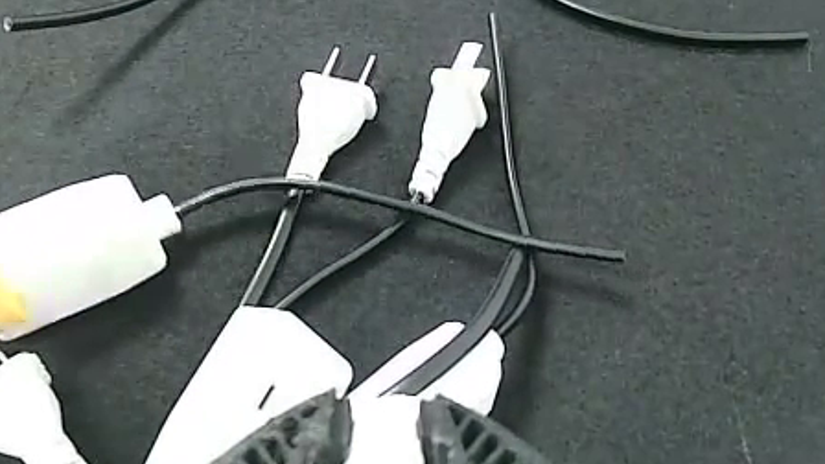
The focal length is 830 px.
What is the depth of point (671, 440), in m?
0.209
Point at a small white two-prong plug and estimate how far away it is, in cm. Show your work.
Location: (337, 107)
Edges: (300, 110), (369, 121)
Apparent span = sqrt((369 - 300)**2 + (121 - 110)**2) = 70 px
Actual span ~ 2.1 cm
Distance from the camera = focal length * actual span / apparent span = 830 * 2.1 / 70 = 24.9 cm
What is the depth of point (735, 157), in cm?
25.3
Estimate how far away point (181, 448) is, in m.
0.185
